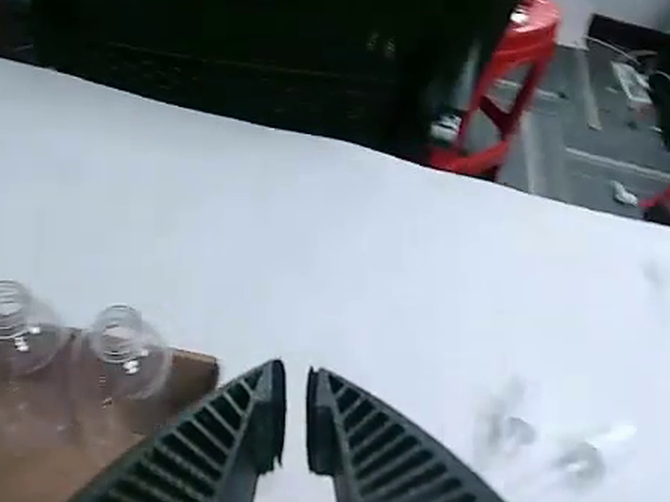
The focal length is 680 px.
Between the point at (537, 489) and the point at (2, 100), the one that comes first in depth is the point at (537, 489).
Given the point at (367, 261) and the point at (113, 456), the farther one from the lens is the point at (367, 261).
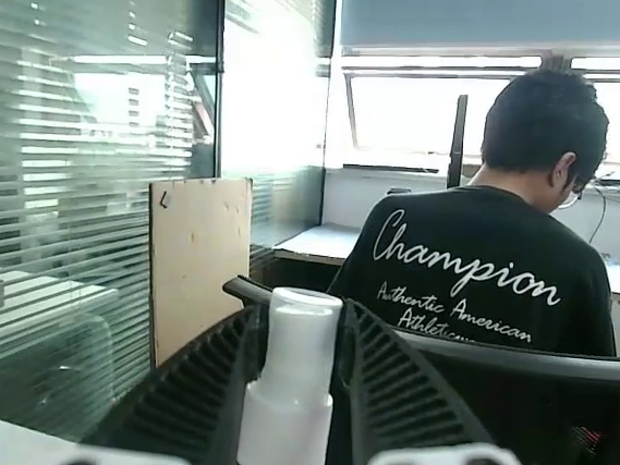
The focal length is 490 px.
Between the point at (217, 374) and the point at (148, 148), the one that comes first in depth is the point at (217, 374).
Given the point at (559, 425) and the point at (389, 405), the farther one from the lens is the point at (559, 425).
